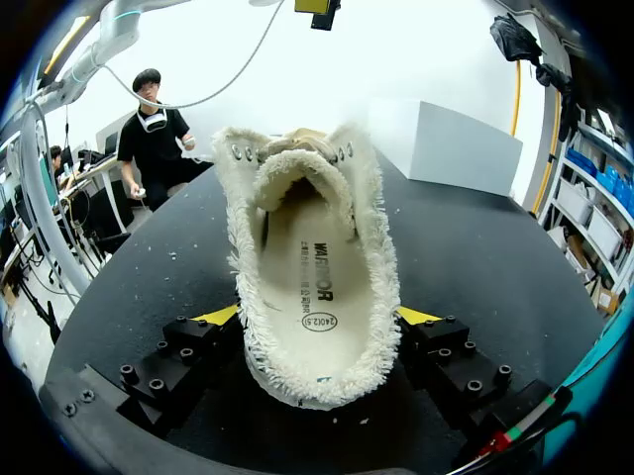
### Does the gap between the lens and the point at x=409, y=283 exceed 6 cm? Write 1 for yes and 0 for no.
1

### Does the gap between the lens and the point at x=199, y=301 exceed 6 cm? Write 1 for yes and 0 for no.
1

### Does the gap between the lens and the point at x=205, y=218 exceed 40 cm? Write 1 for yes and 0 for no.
0

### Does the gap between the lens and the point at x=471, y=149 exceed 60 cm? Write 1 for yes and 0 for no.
0

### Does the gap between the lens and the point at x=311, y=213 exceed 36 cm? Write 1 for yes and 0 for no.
0

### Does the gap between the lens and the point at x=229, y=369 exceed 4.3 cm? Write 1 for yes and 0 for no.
1

